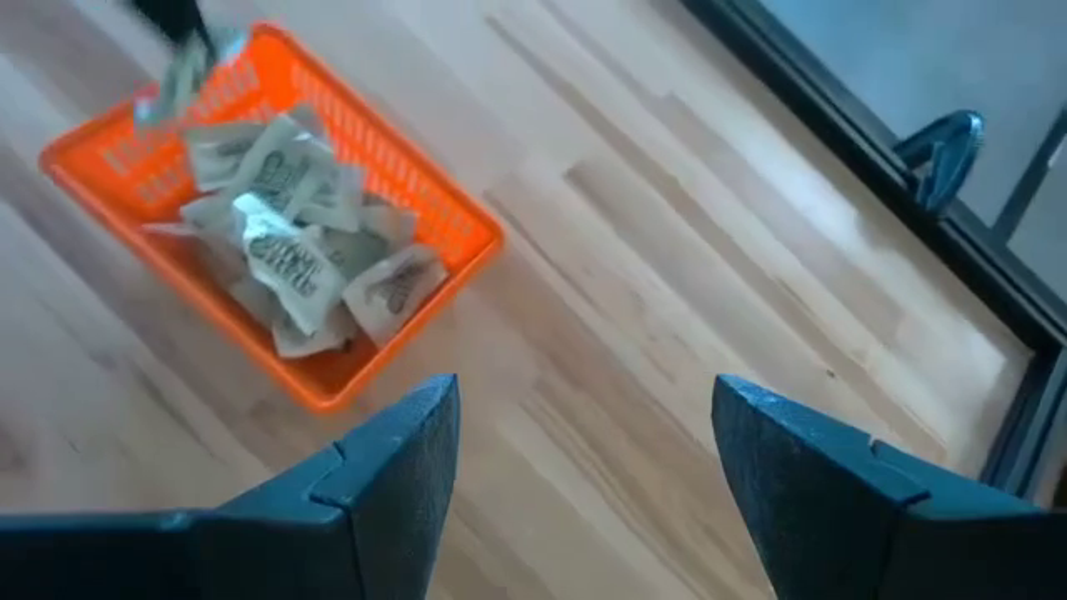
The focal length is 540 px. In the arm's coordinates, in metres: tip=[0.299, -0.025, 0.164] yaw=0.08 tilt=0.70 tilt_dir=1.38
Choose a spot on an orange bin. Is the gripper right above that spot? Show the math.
Orange bin: at (117, 164)
Going straight down, the gripper lands at: (485, 443)
Error right in the image ≈ -0.169 m
Error up in the image ≈ 0.110 m
Image right, in the arm's axes = (cos(yaw), sin(yaw)) = (cos(0.08), sin(0.08)) = (0.997, 0.080)
Image up, in the arm's axes = (-sin(yaw), cos(yaw)) = (-0.080, 0.997)
Move = error right × image right + error up × image up = -0.169 × (0.997, 0.080) + 0.110 × (-0.080, 0.997) = (-0.177, 0.096) m
Target = tip + move = (0.299, -0.025) + (-0.177, 0.096) = (0.122, 0.071) m
Distance to move = √((-0.177)² + 0.096²) = 0.201 m
Lined up (within 0.02 m)? 0.201 ≥ 0.02, so no
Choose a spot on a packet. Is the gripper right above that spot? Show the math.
Packet: at (390, 289)
Going straight down, the gripper lands at: (485, 443)
Error right in the image ≈ -0.052 m
Error up in the image ≈ 0.070 m
Image right, in the arm's axes = (cos(yaw), sin(yaw)) = (cos(0.08), sin(0.08)) = (0.997, 0.080)
Image up, in the arm's axes = (-sin(yaw), cos(yaw)) = (-0.080, 0.997)
Move = error right × image right + error up × image up = -0.052 × (0.997, 0.080) + 0.070 × (-0.080, 0.997) = (-0.057, 0.066) m
Target = tip + move = (0.299, -0.025) + (-0.057, 0.066) = (0.242, 0.041) m
Distance to move = √((-0.057)² + 0.066²) = 0.087 m
Lined up (within 0.02 m)? 0.087 ≥ 0.02, so no
